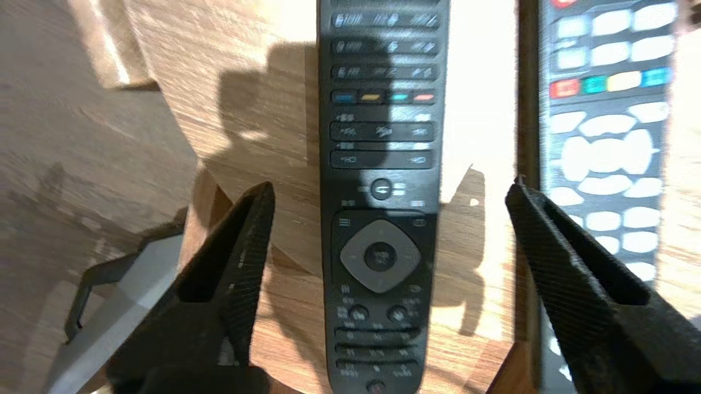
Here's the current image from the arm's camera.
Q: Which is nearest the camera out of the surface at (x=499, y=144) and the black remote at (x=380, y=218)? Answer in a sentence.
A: Comparing the surface at (x=499, y=144) with the black remote at (x=380, y=218), the nearer to the camera is the black remote at (x=380, y=218).
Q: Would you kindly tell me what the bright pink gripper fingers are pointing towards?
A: The gripper fingers are black, not pink.
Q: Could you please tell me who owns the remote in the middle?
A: Sorry, the photo can't show that.
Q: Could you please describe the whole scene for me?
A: Two remote controls lie on a light wooden surface, one in the middle and one with pale keys on the right. The dark fingers of a gripper reach in from the lower part of the view, casting shadows on the wood. A greyish floor can be seen on the left.
